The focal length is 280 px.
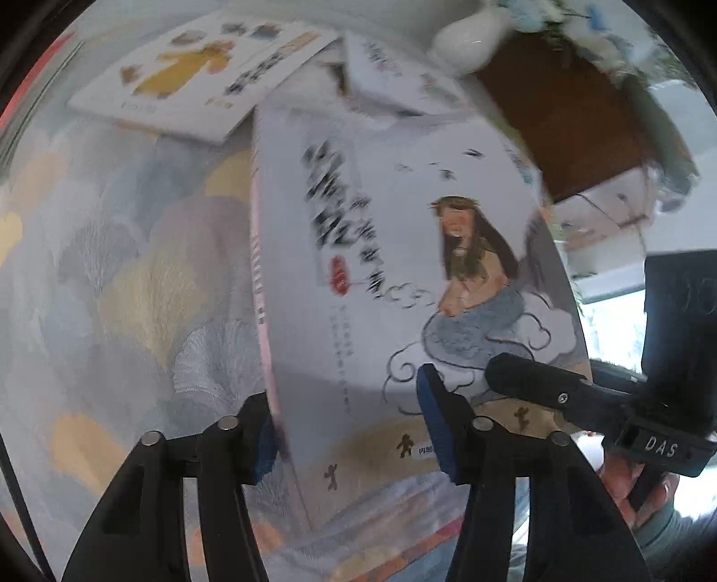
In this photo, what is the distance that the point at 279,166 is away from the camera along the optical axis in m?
0.14

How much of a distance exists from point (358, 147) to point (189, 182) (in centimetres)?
11.5

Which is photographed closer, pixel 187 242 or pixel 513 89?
pixel 187 242

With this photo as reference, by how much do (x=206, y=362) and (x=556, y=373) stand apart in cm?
17.0

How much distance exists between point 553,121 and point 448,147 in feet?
1.02

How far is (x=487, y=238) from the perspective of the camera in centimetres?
18.4

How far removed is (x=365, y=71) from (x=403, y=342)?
0.23 m

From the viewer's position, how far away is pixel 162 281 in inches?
4.24

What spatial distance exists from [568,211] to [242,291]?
608 mm

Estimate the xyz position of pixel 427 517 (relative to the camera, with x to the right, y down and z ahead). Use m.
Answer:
(0.050, 0.162, 0.144)

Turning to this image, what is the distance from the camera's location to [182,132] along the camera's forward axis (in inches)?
4.79

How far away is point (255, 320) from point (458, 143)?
0.751 ft

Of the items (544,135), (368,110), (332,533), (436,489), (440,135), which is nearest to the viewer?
(332,533)

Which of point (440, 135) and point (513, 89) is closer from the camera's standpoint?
point (440, 135)

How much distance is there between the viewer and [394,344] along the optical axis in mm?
152

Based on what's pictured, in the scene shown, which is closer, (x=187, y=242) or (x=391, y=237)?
(x=187, y=242)

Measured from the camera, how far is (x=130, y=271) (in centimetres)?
10.0

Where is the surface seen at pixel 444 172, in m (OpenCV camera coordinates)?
(0.070, -0.097, 0.203)

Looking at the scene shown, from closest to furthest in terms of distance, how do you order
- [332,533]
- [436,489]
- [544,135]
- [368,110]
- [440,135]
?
[332,533] < [436,489] < [368,110] < [440,135] < [544,135]

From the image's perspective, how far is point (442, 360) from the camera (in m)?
0.15

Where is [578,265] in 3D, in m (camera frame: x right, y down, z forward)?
(1.262, -0.156, 1.213)

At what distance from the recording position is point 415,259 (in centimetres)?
17.4

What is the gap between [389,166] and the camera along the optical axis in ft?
0.61
